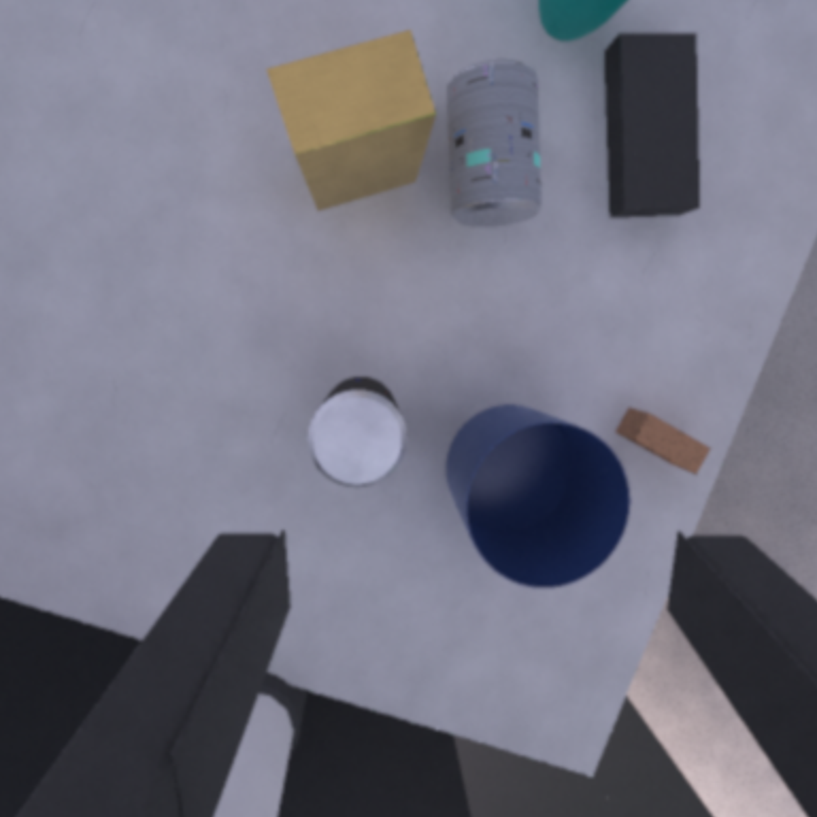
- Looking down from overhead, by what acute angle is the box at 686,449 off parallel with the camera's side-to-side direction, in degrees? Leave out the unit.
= 29
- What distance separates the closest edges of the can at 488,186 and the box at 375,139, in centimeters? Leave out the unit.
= 2.5
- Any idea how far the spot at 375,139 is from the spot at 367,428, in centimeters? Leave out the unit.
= 18.6
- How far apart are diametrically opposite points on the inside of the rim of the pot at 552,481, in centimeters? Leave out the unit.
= 12.2
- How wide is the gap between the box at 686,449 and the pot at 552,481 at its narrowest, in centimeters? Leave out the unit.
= 4.8
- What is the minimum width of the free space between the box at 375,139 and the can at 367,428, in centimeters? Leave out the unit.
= 14.9
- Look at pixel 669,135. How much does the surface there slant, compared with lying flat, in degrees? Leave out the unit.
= 0
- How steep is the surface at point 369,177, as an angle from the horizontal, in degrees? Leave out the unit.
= 90
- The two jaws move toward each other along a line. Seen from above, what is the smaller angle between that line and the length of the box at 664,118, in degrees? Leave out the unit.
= 86
